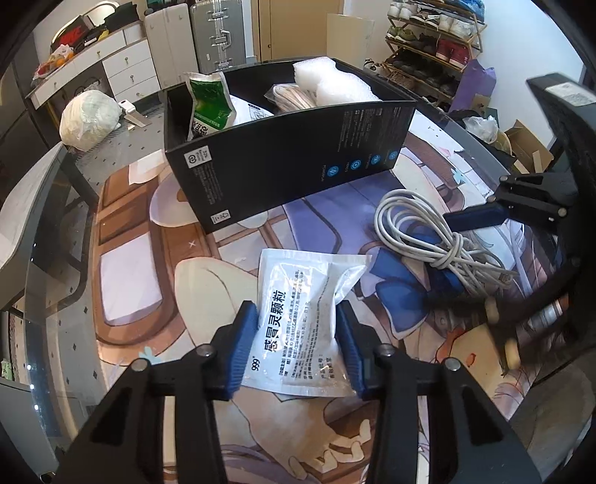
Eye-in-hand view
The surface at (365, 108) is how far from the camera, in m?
Seen from the camera, the surface at (365, 108) lies at a depth of 0.118 meters.
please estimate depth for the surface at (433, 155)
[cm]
Measured from the camera, the surface at (433, 155) is 20.7 centimeters away.
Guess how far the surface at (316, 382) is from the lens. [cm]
The range from the camera to the surface at (316, 382) is 10.4 centimeters.
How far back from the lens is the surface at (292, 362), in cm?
The surface at (292, 362) has a depth from the camera of 10.9 centimeters.
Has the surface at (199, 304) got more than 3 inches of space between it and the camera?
yes
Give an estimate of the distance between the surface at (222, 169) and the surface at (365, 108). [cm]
The 3D distance between the surface at (222, 169) and the surface at (365, 108) comes to 9.2 centimeters.
